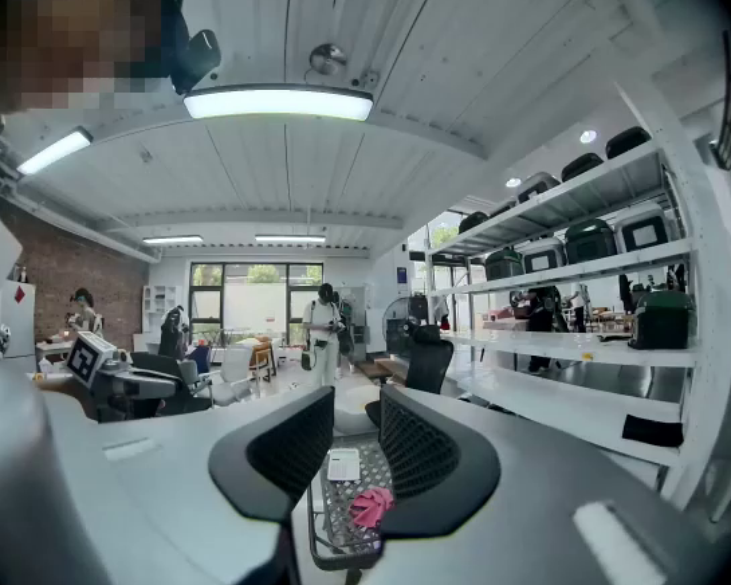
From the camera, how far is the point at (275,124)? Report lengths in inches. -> It's 52.2 in away.
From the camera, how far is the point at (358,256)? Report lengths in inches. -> It's 197.0 in away.
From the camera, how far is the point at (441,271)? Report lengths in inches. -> It's 245.4 in away.
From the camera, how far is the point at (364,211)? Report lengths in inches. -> It's 122.6 in away.
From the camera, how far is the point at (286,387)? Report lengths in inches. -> It's 120.1 in away.
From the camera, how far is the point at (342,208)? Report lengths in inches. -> It's 117.9 in away.
